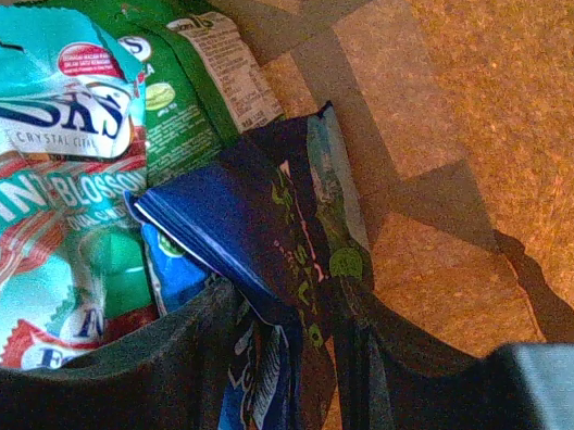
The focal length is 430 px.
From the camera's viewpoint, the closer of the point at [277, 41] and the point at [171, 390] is the point at [171, 390].
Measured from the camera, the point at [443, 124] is 22.7 cm away.
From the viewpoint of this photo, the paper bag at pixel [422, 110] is 22.8 cm away.
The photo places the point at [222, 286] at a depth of 12.4 cm.
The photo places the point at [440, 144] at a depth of 23.1 cm.
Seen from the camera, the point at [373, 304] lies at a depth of 10.7 cm.
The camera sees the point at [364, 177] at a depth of 25.2 cm.
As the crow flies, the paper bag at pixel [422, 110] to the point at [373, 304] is 15.3 cm.
